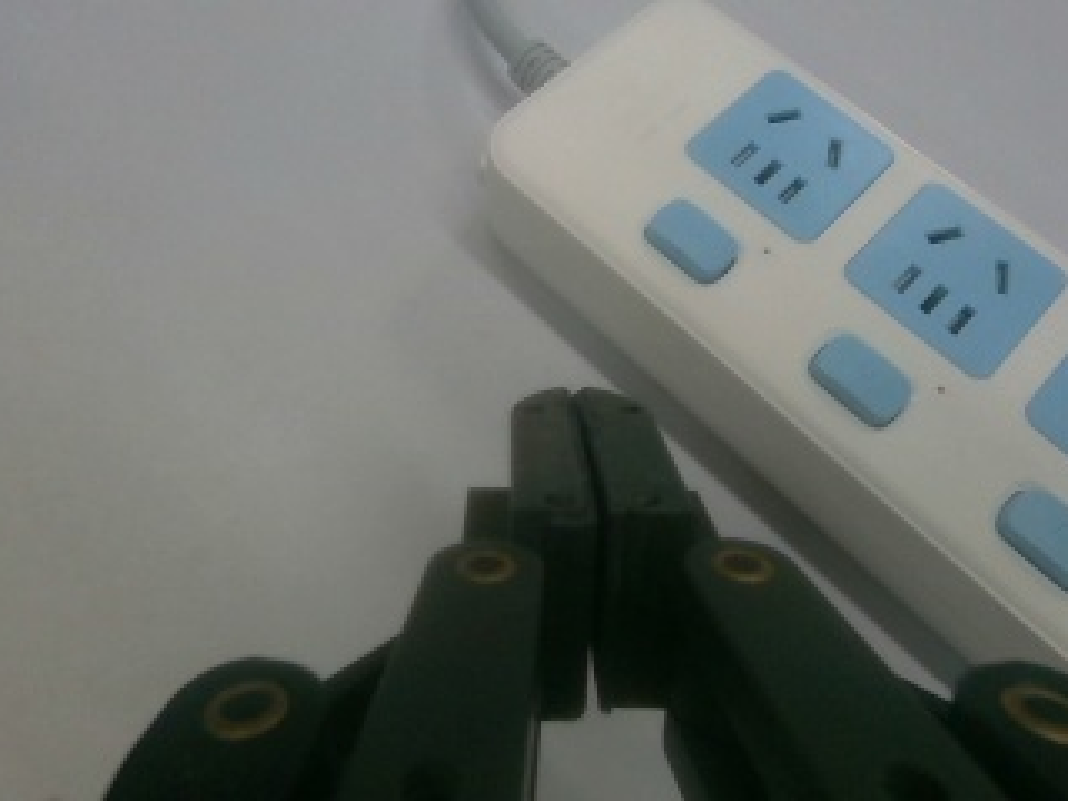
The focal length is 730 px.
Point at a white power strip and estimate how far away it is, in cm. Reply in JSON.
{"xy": [956, 395], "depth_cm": 13.5}
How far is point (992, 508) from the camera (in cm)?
12.8
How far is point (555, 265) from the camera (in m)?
0.16
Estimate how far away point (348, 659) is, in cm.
14.6
